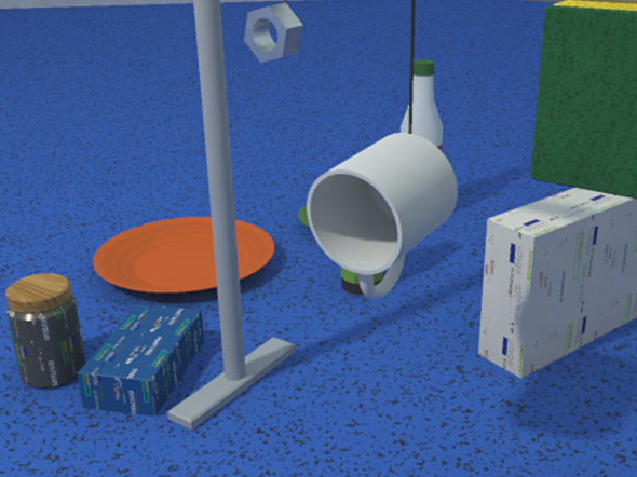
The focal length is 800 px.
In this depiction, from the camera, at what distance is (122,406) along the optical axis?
0.764 m

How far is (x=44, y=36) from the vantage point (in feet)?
9.033

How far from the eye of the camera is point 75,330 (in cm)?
80.3

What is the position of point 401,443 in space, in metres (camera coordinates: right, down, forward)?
(0.074, 0.183, 0.717)

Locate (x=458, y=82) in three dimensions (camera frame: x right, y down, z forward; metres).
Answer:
(0.347, -0.388, 1.987)

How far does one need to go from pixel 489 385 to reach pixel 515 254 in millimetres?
136

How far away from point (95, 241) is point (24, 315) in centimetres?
37.9

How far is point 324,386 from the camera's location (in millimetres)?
799

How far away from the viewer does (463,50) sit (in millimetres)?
2364

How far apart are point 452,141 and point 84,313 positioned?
2.757 ft

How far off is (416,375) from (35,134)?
1.133 metres

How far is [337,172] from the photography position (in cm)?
53.8

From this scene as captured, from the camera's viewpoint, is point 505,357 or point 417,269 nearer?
point 505,357

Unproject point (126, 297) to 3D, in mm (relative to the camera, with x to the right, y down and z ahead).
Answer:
(-235, 72, 984)

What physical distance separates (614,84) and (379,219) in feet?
0.714

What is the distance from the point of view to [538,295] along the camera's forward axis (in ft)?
2.539

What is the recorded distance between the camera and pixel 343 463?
69.3 centimetres

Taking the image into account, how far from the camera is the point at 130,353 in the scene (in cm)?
78.8

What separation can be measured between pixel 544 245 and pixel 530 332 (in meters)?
0.092
